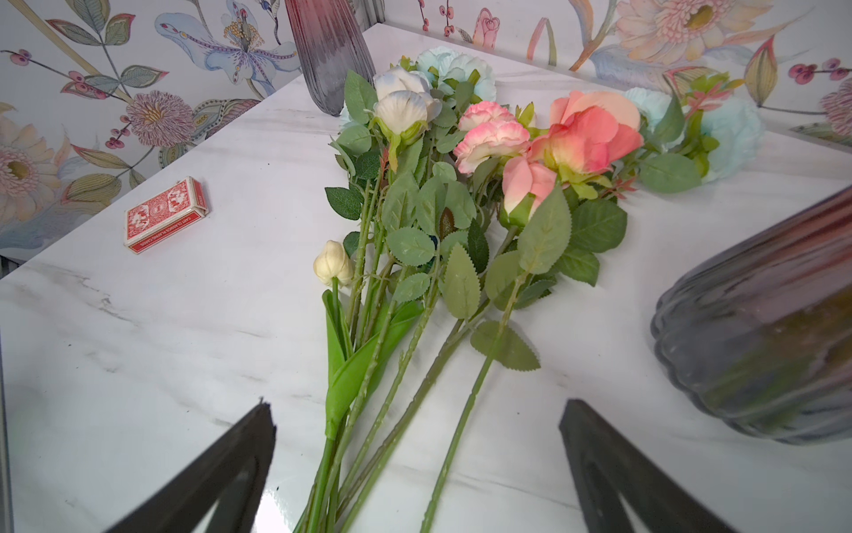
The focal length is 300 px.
Input: Give the horizontal offset in the image from the fingertips to the stem at (519,282). Measure in mm. Roughly is fine.
Output: right 75
Input: Determine if the end effector, advanced 100 mm along its pointing direction, would still be short of the cream tulip bud at (333,263). True or false?
Output: True
Input: Estimate the straight-line distance from the gripper tips to the ribbed pink-grey vase at (333,50). Measure in mm. Roughly is fine. Number only.
Output: 425
Input: Does the end effector have to travel left to line up with the cream tulip bud at (333,263)? True or false?
Output: True
Input: Along the approach vector, what's the offset from the TCP to the red card box at (175,208)? Measure in mm. Roughly is fine. Number only.
Output: 298
